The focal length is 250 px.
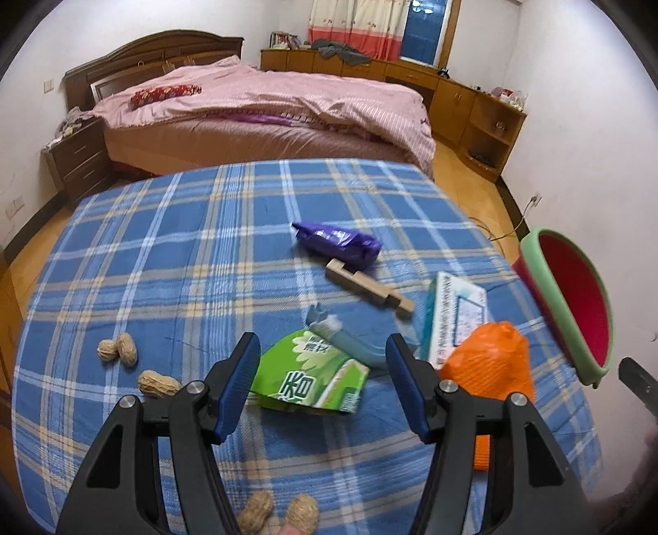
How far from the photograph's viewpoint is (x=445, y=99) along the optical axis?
6.891 ft

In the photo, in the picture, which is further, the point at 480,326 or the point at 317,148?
the point at 317,148

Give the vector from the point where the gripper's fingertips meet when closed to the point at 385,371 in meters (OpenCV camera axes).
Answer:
(0.040, 0.031, 0.026)

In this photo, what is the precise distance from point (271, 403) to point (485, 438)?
5.21 inches

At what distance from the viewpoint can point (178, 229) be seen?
0.730 feet

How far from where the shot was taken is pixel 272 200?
26.9 cm

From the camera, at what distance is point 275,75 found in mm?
1626

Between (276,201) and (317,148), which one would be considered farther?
(317,148)

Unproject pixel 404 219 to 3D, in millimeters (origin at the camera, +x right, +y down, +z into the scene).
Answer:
(88, -59, 272)

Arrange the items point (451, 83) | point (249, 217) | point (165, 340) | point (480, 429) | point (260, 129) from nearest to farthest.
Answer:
point (480, 429), point (165, 340), point (249, 217), point (260, 129), point (451, 83)

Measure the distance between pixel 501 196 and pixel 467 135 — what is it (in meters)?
0.828

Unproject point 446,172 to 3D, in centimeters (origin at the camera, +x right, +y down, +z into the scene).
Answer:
(101.8, -84.2, 185.0)

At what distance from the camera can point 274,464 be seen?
110 millimetres

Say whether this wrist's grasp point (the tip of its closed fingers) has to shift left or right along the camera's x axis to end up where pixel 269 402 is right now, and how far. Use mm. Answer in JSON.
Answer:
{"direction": "left", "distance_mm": 32}

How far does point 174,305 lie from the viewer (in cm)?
16.8

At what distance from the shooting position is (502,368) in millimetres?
123

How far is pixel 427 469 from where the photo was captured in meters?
0.111

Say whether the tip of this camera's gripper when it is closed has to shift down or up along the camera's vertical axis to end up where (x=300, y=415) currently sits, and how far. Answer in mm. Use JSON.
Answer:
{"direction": "down", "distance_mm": 50}

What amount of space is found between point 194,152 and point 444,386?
45.69 inches

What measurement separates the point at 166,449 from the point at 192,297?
0.114 meters

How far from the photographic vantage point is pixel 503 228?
1421mm

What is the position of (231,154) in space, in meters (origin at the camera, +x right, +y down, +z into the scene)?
(-0.366, -0.453, 0.855)

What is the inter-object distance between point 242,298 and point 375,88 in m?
1.784

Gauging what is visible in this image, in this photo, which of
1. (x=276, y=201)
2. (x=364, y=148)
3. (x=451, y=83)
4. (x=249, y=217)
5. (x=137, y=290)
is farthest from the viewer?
(x=451, y=83)

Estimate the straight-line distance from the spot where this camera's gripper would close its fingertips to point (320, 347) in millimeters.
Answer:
6

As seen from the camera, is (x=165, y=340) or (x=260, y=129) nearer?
(x=165, y=340)

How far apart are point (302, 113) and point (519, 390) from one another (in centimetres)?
91.2
